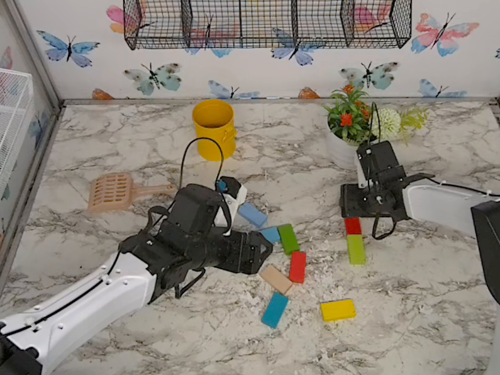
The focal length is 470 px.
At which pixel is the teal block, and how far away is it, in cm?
(274, 311), 89.0 cm
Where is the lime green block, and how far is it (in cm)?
(356, 241), 97.6 cm
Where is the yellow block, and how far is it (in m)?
(331, 311), 0.883 m
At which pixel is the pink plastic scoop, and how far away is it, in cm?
(109, 192), 103.7 cm
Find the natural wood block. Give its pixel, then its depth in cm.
(278, 280), 92.4 cm
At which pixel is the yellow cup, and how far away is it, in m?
(216, 124), 1.040 m
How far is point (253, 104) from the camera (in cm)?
124.4
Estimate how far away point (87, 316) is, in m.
0.501
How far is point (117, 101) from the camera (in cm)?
126.6
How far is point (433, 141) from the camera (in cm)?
115.6
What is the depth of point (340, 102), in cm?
100.5
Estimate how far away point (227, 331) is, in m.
0.868
